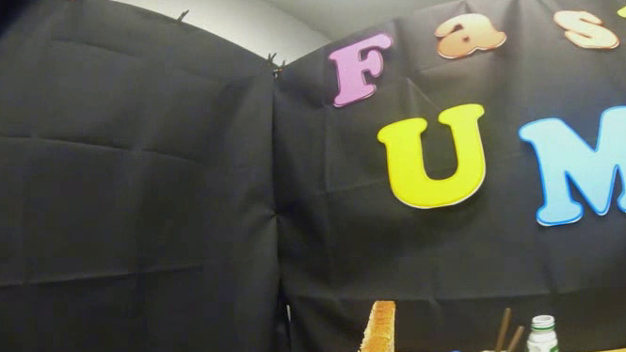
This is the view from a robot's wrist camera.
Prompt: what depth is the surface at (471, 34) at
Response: Around 0.827 m

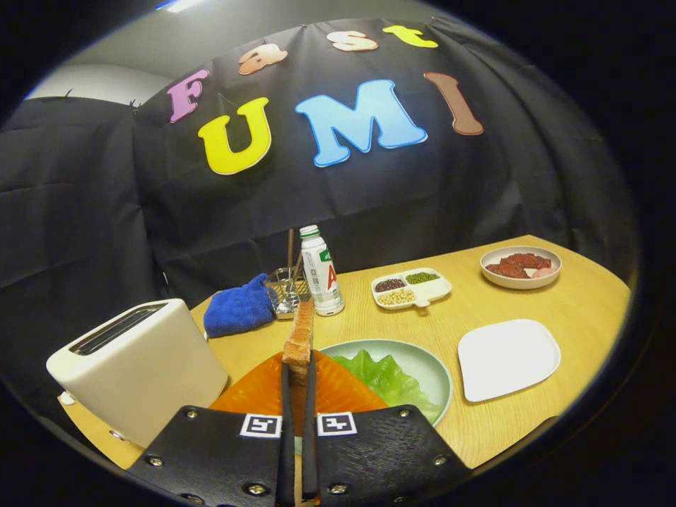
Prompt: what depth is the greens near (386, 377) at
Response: Around 0.233 m

